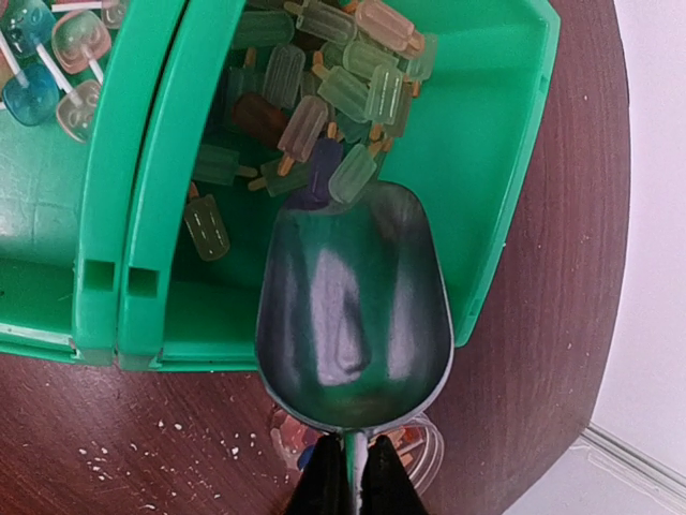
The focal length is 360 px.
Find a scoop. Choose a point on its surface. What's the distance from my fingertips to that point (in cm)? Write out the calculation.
Where the fingertips would meet: at (354, 450), depth ≈ 9.2 cm
Scoop: at (354, 346), depth ≈ 9.6 cm
Ahead = object depth - fingertip depth = 9.6 - 9.2 = 0.4 cm
Right of the fingertips ≈ 0.0 cm
Down from the fingertips ≈ -3.0 cm
Distance = √(ahead² + right² + down²) = √(0.4² + 0.0² + (-3.0)²) = 3.0 cm
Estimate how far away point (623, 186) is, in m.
0.356
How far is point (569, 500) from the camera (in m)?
0.490
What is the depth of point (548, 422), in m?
0.417
